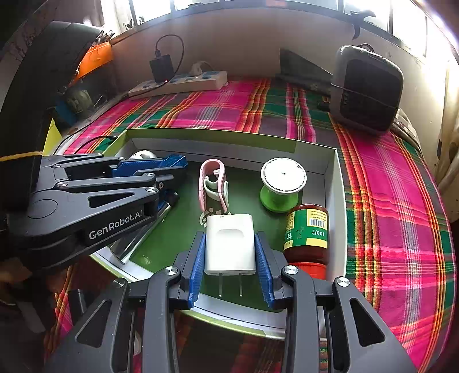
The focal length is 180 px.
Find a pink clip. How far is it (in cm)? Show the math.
Position in the image: (212, 166)
Edge pixels: (198, 185), (227, 185)
Size in the image = 227 − 198 = 29 px
Real size ≈ 2.3 cm
Depth = focal length × real size / size in the image = 180 × 2.3 / 29 = 14.3 cm
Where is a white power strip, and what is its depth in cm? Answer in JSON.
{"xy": [209, 81], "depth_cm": 31.0}
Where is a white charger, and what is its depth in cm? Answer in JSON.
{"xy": [230, 241], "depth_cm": 11.1}
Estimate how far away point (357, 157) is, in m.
0.176
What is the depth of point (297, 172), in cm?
12.2
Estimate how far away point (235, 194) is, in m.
0.156
